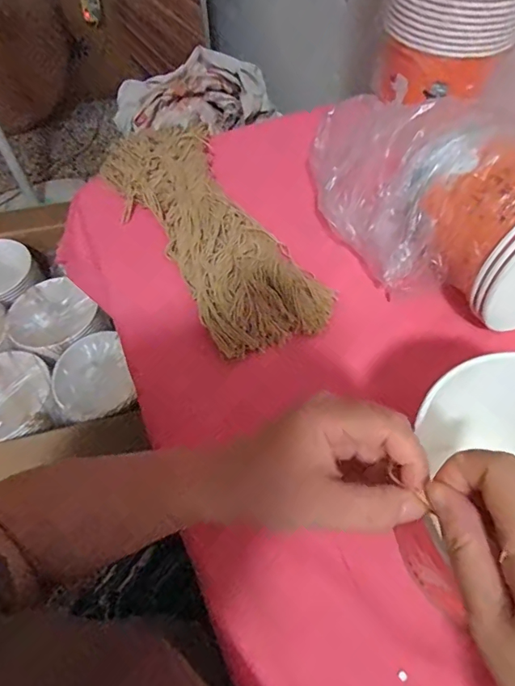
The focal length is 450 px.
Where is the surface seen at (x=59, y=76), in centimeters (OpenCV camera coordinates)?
(-80.7, -109.3, 176.7)

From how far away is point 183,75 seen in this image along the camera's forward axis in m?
1.064

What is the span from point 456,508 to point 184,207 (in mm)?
420

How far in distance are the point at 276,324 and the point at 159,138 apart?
13.48 inches

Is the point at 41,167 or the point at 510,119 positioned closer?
the point at 510,119

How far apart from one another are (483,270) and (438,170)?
0.109m

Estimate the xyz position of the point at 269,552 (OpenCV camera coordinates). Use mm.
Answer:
(10, 162, 371)

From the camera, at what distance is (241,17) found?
1.369 meters

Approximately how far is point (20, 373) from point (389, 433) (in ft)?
2.480

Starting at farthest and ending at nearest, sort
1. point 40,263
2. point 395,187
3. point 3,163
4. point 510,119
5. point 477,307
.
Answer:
point 3,163
point 40,263
point 510,119
point 395,187
point 477,307

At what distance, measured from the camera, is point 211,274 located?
459 millimetres

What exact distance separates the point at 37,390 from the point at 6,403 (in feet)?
0.186

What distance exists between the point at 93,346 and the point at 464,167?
2.215 ft

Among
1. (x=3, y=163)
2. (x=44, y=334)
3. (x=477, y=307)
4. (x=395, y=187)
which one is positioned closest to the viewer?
(x=477, y=307)

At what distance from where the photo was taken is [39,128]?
6.478 feet

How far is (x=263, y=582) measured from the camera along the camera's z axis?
36.4 centimetres

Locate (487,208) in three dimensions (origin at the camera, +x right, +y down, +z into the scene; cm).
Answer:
(20.3, -12.0, 38.4)

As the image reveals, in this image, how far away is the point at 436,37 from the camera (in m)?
0.516

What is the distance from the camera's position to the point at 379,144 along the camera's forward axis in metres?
0.466

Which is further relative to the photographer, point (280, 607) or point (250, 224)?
point (250, 224)

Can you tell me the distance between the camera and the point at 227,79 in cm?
107.0

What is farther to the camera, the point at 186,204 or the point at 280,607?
the point at 186,204

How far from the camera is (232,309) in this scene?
0.437 metres
